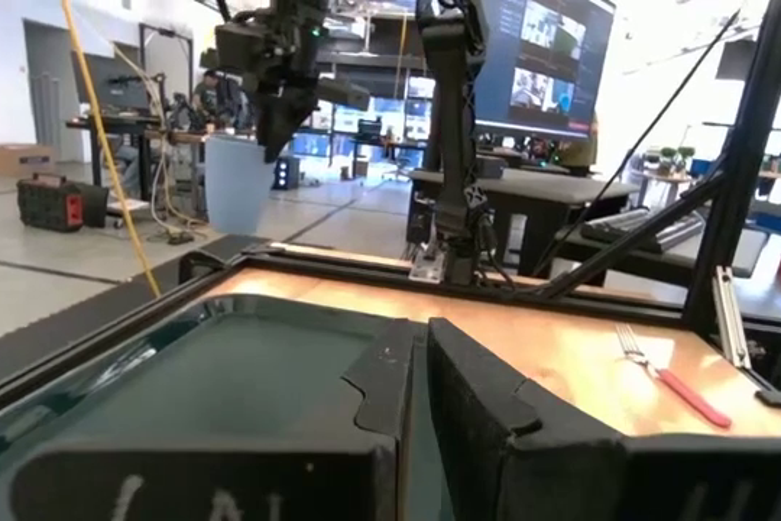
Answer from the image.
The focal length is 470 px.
### Reading the image from its top edge downward, does the pink handle come after the light-blue cup?
A) yes
B) no
A

### Going straight to the light-blue cup from the pink handle, does the wrist move toward the image's right or left side?
A) left
B) right
A

### Which is nearer to bumping into the bottom border of the picture: the pink handle or the light-blue cup?
A) the light-blue cup
B) the pink handle
B

### In a per-half count of items, which half's total, left or right, does the pink handle not add to?
A) right
B) left
B

### Suppose the image is mirrored so that its left and right trade places. Is the light-blue cup then on the right or left side?
A) right
B) left
A

